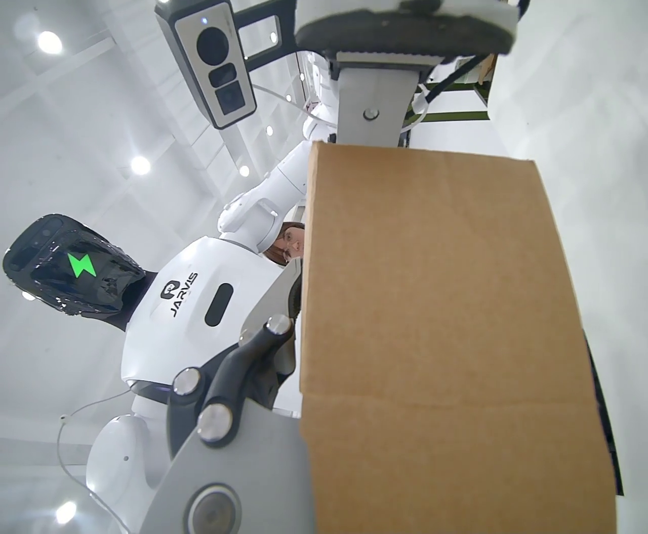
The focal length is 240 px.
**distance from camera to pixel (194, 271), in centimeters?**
Around 37 centimeters.

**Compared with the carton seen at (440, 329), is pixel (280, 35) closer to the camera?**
no

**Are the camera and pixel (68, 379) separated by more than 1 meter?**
yes

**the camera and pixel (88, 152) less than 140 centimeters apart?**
no

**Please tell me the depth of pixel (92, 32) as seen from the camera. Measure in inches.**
I'd estimate 114 inches.

